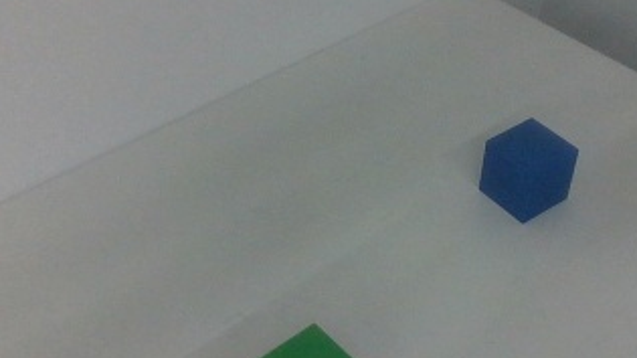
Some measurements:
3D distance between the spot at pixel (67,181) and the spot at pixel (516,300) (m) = 0.363
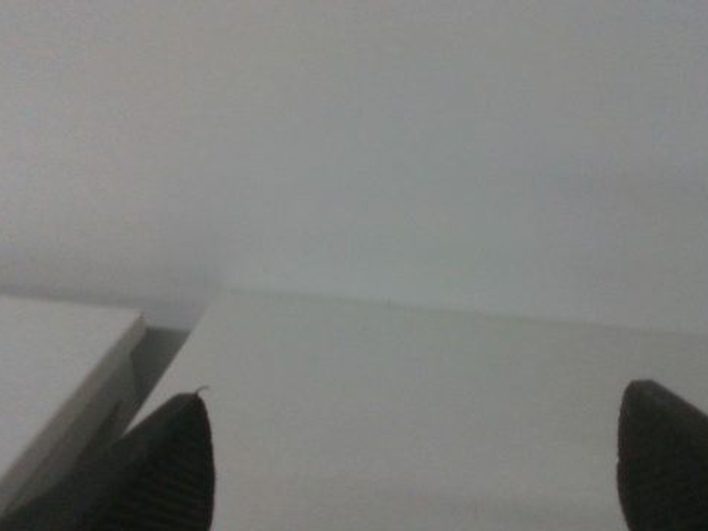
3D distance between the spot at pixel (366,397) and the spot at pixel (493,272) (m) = 0.194
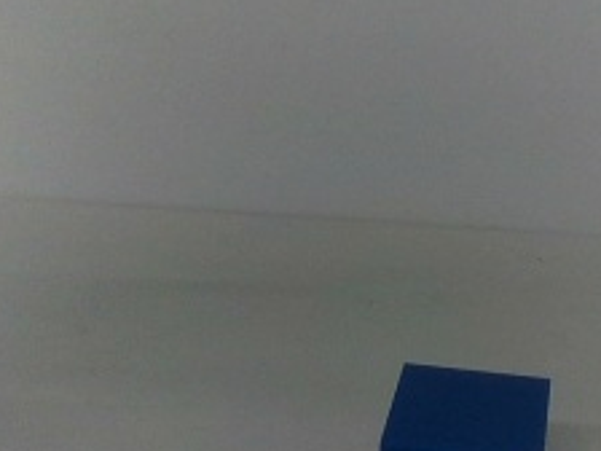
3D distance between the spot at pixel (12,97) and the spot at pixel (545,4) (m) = 0.275
